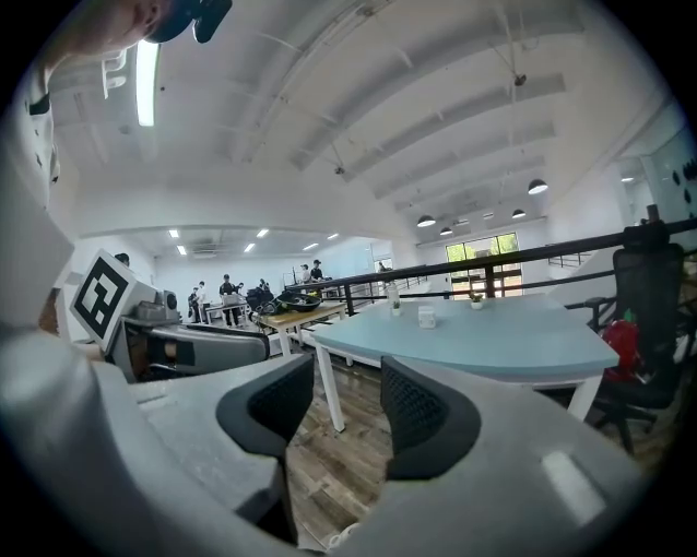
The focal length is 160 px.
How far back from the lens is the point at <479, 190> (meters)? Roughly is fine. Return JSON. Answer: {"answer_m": 4.6}
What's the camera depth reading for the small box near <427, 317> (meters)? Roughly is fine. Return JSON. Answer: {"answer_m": 0.7}
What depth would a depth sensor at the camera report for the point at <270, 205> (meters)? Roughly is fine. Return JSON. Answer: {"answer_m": 2.9}
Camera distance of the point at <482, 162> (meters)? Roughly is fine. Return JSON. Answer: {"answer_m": 3.3}
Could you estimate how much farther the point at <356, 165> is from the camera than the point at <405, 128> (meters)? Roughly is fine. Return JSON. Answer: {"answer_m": 1.1}
